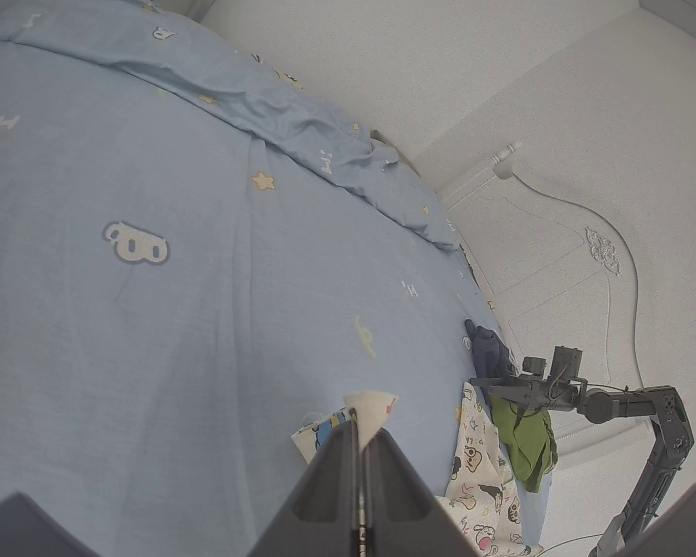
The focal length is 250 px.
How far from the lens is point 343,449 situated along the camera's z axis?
7.1 centimetres

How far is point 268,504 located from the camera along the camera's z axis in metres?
0.119

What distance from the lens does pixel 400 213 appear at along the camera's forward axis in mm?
625

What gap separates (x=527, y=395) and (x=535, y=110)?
1554 mm

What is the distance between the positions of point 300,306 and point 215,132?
27.8 cm

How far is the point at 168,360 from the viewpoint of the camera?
134mm

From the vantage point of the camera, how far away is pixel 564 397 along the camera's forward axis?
1.062ft

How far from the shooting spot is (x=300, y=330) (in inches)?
8.95

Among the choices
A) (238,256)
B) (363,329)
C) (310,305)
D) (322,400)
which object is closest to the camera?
(322,400)

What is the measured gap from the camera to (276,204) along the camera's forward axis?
308mm

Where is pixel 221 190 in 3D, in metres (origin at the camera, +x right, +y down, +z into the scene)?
(-0.139, -0.098, 0.251)

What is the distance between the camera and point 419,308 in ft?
1.458

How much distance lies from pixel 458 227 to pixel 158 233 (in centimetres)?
129.6

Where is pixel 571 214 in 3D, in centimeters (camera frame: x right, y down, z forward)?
(95.7, -29.7, 81.8)

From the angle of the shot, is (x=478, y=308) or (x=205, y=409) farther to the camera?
(x=478, y=308)

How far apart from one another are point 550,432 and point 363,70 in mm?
1734

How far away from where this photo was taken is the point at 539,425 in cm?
41.6

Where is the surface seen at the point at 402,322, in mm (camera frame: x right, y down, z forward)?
(83, 67, 371)

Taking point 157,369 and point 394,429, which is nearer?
point 157,369

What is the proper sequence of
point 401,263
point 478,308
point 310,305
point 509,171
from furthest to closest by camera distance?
point 509,171
point 478,308
point 401,263
point 310,305

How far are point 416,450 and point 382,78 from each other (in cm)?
162.7

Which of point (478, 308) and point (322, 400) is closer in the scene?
point (322, 400)

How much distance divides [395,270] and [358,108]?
1311mm
